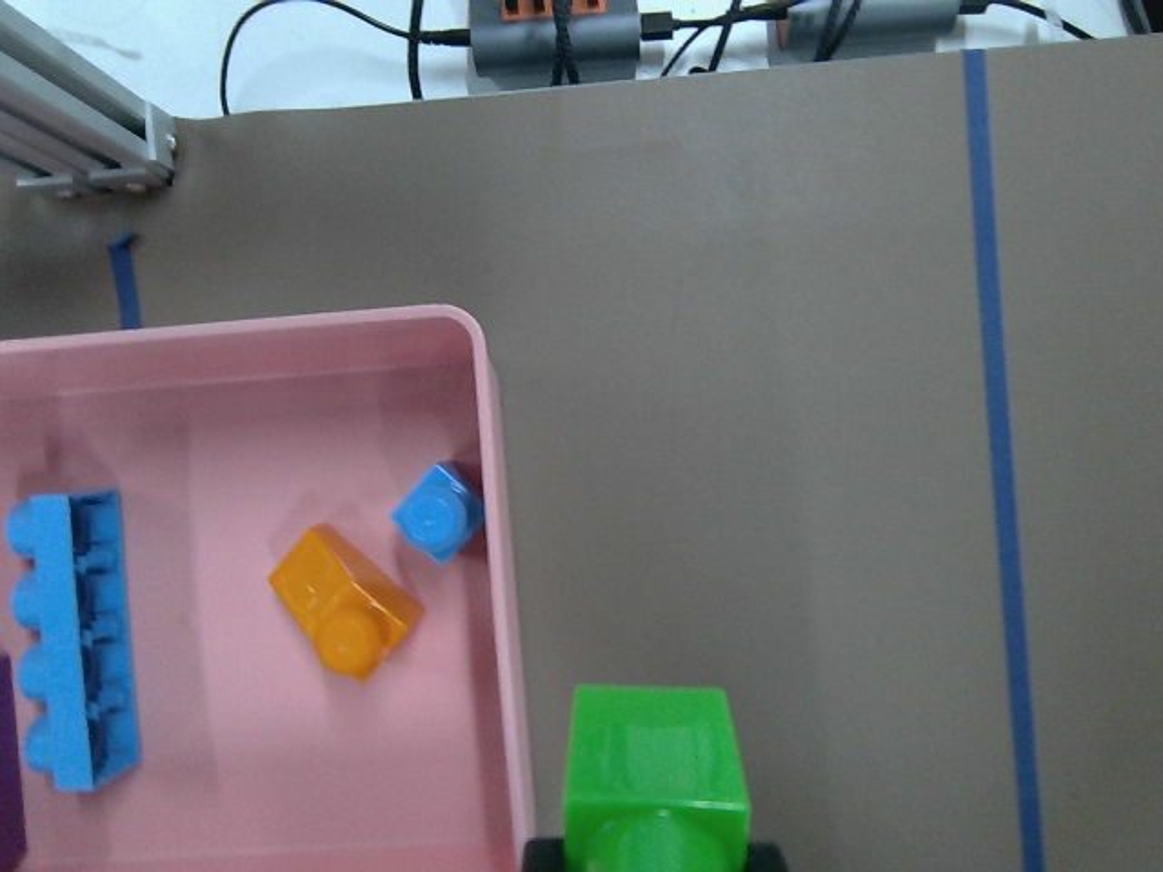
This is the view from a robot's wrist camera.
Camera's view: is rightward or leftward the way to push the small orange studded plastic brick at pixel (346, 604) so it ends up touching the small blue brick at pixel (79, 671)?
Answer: Leftward
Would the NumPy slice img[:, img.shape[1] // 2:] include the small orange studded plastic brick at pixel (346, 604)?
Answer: No
